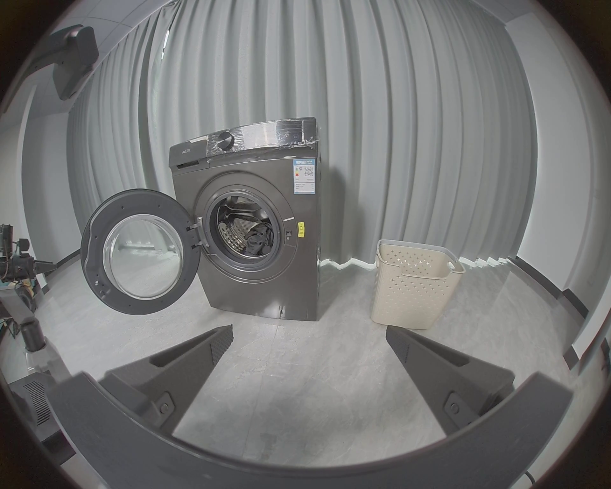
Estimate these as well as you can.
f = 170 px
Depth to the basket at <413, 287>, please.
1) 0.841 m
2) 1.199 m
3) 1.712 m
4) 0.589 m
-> 4) 0.589 m
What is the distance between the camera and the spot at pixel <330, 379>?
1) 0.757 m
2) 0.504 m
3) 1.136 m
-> 2) 0.504 m
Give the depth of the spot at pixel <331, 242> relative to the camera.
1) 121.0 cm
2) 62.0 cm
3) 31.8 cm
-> 1) 121.0 cm
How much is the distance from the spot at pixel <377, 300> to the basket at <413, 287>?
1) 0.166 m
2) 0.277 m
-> 1) 0.166 m
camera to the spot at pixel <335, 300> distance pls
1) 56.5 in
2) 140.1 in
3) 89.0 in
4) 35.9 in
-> 4) 35.9 in
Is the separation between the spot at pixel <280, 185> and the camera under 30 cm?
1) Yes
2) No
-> 2) No
